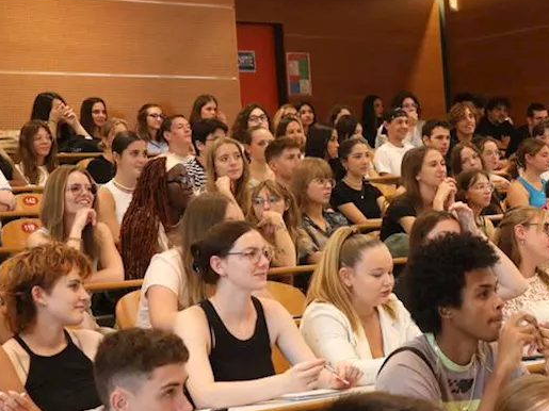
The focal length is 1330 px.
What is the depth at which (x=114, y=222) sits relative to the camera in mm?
7312

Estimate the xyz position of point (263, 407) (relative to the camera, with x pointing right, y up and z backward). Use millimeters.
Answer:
(-31, -596, -3934)

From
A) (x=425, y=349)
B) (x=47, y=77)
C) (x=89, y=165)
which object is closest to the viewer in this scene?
(x=425, y=349)

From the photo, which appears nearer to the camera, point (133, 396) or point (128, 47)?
point (133, 396)

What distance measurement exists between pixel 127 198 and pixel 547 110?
25.2ft

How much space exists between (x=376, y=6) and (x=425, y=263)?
40.0 ft

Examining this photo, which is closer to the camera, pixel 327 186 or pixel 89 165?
pixel 327 186

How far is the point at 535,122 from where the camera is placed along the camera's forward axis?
12.0m

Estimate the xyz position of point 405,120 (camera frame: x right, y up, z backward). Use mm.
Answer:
(1051, 679, -10592)

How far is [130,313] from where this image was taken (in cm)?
550

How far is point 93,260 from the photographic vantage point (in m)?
6.45

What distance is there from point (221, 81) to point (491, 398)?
937cm

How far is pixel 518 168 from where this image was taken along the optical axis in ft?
31.3

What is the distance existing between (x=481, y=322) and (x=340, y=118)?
740cm

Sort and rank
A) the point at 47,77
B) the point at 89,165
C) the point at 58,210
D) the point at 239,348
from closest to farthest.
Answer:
the point at 239,348, the point at 58,210, the point at 89,165, the point at 47,77

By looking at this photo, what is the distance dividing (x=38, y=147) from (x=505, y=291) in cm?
452

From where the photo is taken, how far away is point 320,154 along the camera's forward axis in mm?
9702

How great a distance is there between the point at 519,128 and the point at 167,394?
1159 centimetres

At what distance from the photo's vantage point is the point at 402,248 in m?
6.90

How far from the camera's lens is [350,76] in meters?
15.2

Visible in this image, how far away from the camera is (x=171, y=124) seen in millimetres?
9038

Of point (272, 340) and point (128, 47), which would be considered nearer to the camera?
point (272, 340)

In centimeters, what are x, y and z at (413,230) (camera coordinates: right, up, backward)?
(53, -10, -505)
